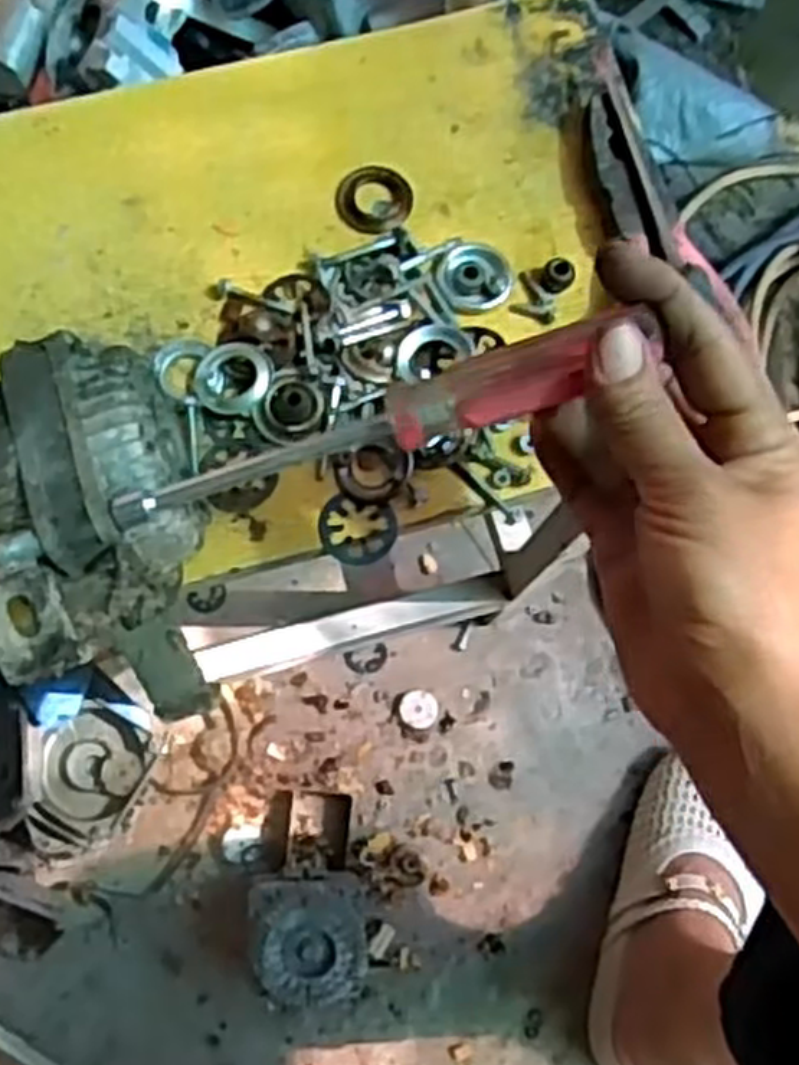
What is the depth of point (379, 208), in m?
0.483
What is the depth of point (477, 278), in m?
0.469
